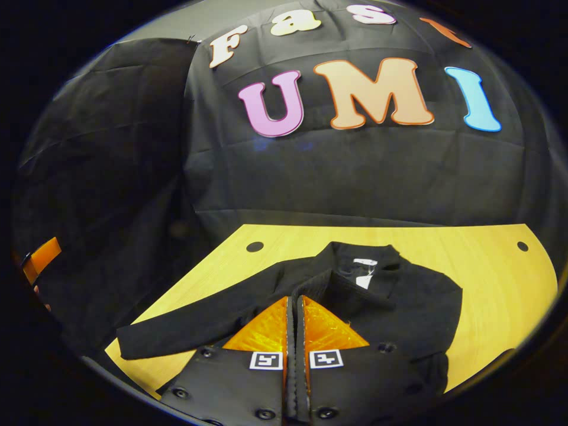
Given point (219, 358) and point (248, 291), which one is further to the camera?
point (248, 291)

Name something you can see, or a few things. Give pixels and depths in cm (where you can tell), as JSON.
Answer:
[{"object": "outstretched sleeve", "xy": [193, 328], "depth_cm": 26.7}, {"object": "jacket", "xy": [389, 302]}, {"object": "counter", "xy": [483, 266]}]

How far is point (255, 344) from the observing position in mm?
74

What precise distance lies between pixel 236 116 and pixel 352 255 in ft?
2.563

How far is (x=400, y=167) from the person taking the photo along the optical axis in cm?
56.2

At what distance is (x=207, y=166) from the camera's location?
0.950m

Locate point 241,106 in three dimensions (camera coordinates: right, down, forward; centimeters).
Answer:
(-18.5, -53.0, 72.1)

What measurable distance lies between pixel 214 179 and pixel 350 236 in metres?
0.756

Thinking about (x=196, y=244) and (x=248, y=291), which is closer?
(x=248, y=291)

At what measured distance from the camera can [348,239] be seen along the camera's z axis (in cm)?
50.0

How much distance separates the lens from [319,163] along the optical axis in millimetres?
697

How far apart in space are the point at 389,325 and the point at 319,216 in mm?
592

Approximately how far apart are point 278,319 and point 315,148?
0.685 m

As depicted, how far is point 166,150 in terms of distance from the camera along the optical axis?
31.45 inches

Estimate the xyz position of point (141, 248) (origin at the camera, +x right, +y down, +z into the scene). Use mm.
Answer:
(-678, 169, 721)

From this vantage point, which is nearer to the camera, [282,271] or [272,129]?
[282,271]

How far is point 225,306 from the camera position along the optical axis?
0.327 meters

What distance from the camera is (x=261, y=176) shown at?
83.2cm
